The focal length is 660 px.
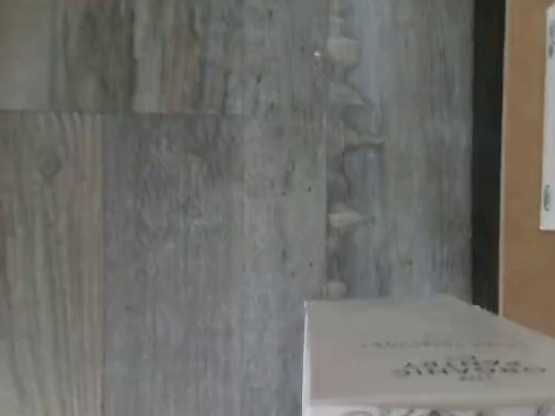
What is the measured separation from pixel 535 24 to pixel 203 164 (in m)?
0.213

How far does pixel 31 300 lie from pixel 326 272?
7.46 inches

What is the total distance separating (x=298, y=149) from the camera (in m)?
0.429

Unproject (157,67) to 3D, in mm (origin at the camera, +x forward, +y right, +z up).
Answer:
(430, -77, 90)

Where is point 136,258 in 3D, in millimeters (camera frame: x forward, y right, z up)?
(429, -90, -32)

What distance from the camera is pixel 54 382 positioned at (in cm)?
43.0

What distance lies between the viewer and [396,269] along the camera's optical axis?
42.8cm

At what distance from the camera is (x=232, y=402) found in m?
0.428

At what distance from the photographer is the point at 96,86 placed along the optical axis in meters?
0.431

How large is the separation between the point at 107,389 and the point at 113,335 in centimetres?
3.5

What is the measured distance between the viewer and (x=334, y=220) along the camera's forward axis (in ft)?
1.406

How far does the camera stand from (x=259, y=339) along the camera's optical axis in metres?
0.428

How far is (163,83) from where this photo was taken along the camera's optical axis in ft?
1.410

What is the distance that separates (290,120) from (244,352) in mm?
153

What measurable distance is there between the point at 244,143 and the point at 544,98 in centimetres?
18.2

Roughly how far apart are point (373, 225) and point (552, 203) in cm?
12.0

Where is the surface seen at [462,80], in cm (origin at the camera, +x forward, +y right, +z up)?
(42.8, 12.0, 8.3)

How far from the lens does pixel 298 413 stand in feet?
1.404
